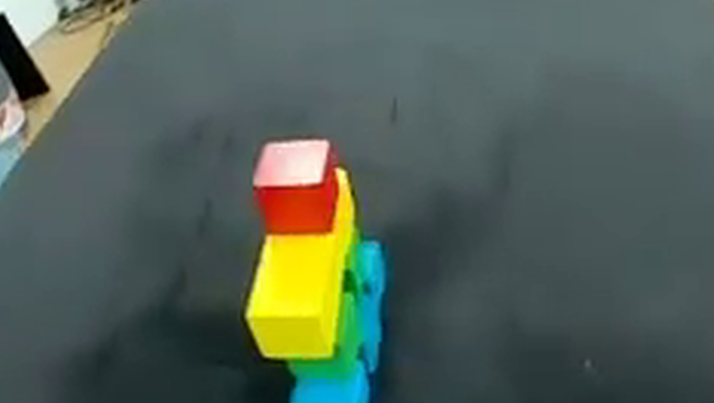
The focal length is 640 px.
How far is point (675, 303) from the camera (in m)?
0.317
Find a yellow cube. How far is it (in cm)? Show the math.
Location: (300, 270)
Endpoints: (261, 257), (342, 271)
Span in pixels = √((342 - 261)² + (271 - 257)²) = 82 px
Physical span ≈ 3.5 cm
Depth = focal length · physical span / span in pixels = 640 · 3.5 / 82 = 27.3 cm
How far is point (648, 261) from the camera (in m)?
0.343
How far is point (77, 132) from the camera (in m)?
0.580
